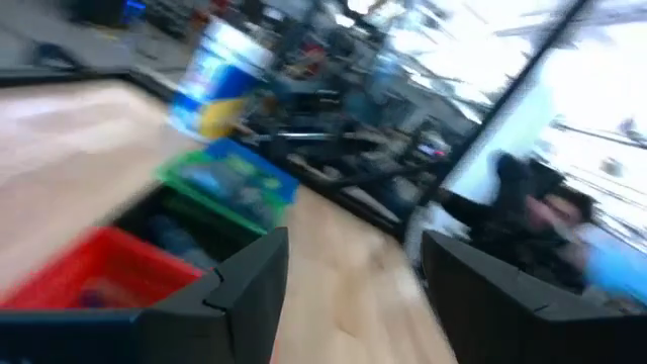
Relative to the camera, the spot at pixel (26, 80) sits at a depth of 42.0 cm.
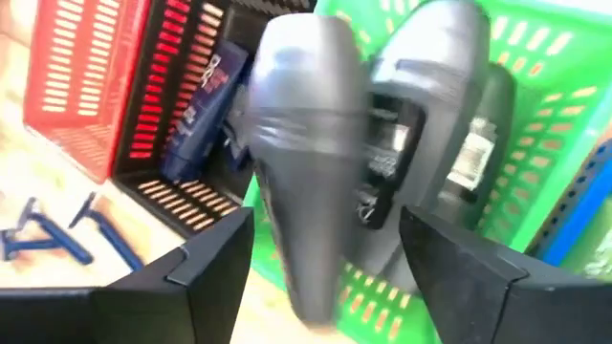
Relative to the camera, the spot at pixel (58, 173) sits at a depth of 33.7 cm.
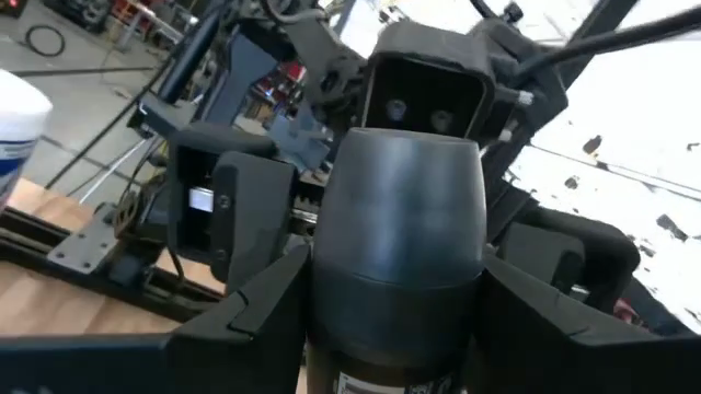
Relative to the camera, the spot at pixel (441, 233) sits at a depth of 8.1 cm.
